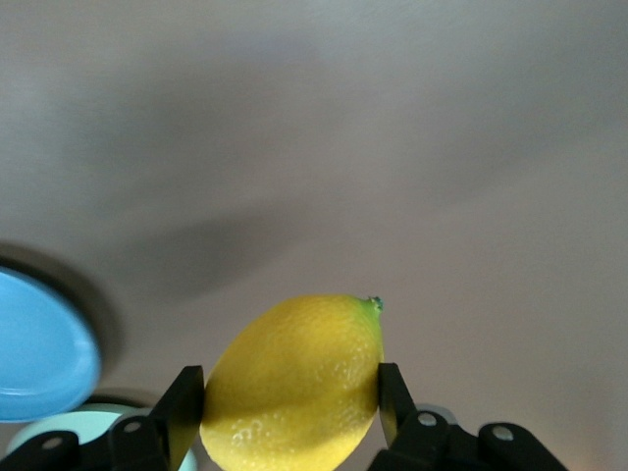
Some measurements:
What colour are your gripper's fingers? Black
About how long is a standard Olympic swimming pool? 50 metres
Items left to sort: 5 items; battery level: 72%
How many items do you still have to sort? You have 5 items left to sort.
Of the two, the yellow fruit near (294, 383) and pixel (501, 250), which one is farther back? Pixel (501, 250).
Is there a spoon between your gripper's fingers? No, there is a lemon between them.
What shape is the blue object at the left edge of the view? Round, like a disc
